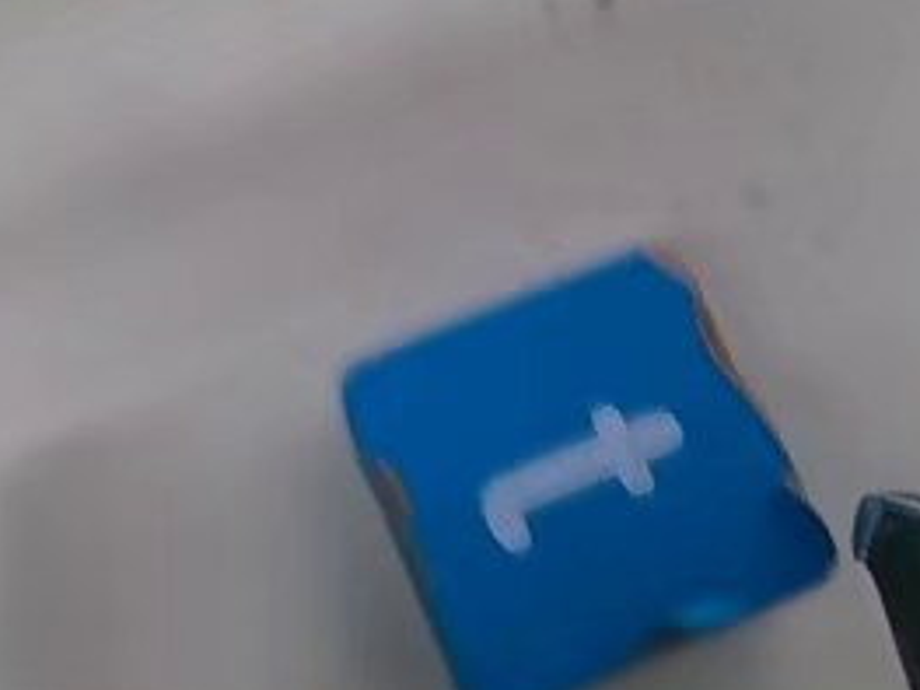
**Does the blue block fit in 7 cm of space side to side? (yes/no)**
Yes

